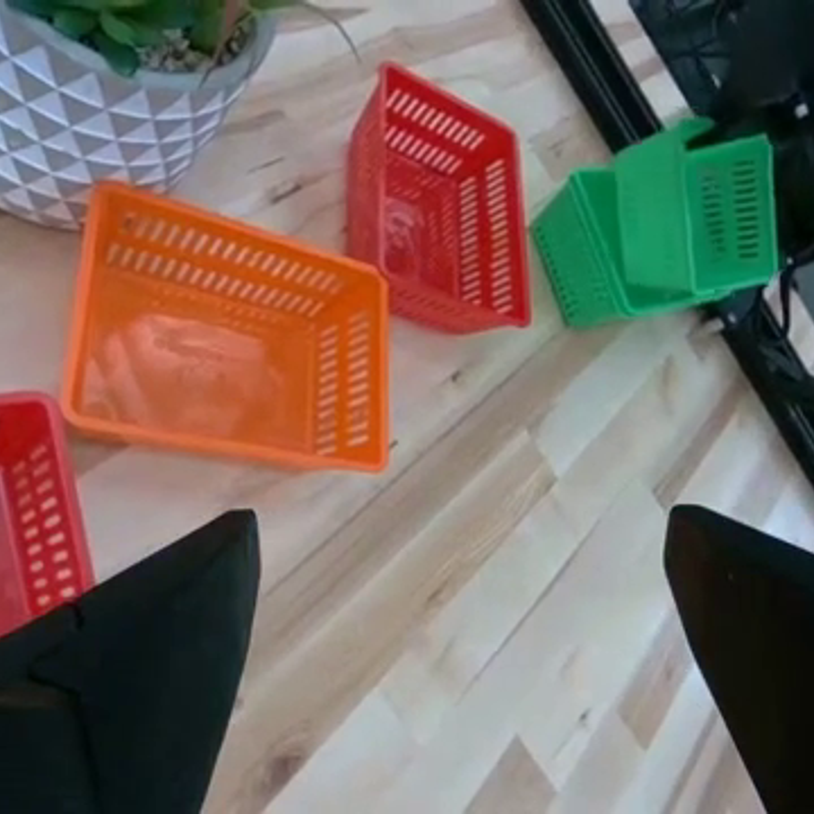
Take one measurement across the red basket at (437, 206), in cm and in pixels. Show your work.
Physical size ≈ 15.9 cm
Edge pixels: (438, 89), (438, 328)
Size in pixels = 328 - 89 = 239 px
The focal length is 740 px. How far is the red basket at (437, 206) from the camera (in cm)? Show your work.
Distance = focal length · physical size / size in pixels = 740 · 15.9 / 239 = 49.2 cm
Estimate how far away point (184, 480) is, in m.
0.362
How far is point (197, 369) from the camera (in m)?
0.383
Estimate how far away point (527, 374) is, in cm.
53.5
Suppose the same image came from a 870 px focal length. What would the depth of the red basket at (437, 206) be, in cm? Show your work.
Distance = focal length · physical size / size in pixels = 870 · 15.9 / 239 = 57.9 cm
